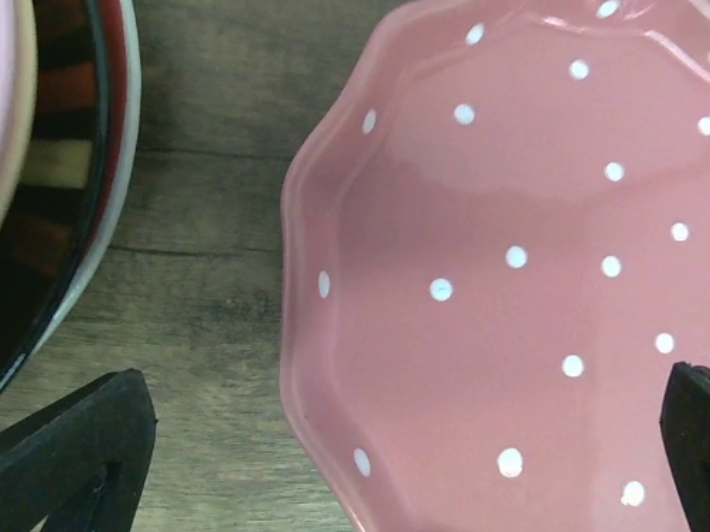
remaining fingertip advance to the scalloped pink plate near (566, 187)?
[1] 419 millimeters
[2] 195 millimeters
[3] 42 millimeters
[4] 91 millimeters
4
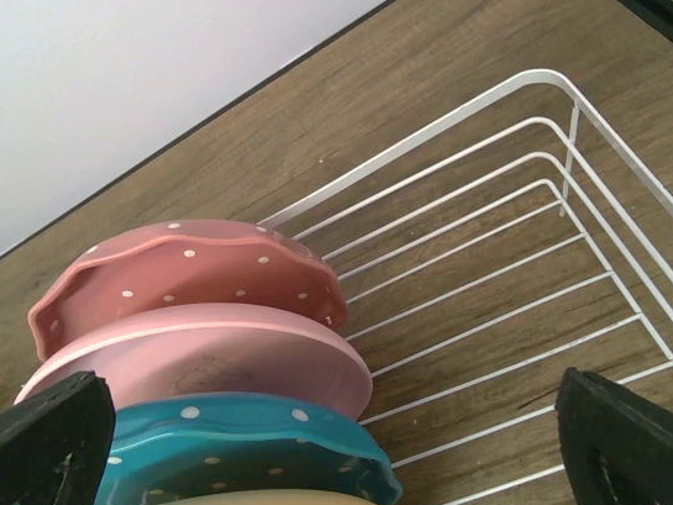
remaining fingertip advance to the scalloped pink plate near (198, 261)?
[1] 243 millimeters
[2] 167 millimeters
2
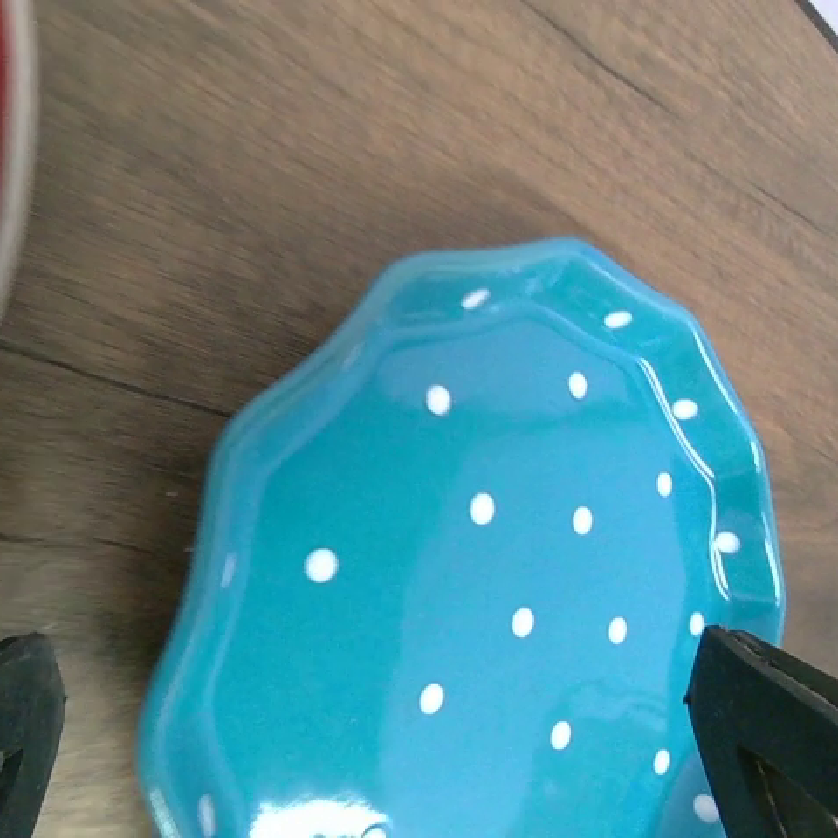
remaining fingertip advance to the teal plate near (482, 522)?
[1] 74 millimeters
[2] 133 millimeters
1
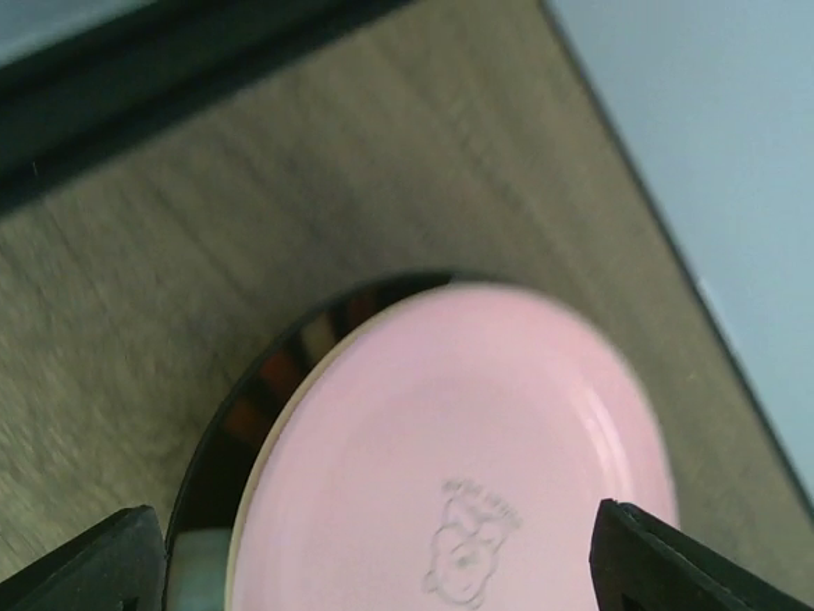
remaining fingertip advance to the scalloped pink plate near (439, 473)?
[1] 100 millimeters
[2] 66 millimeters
1
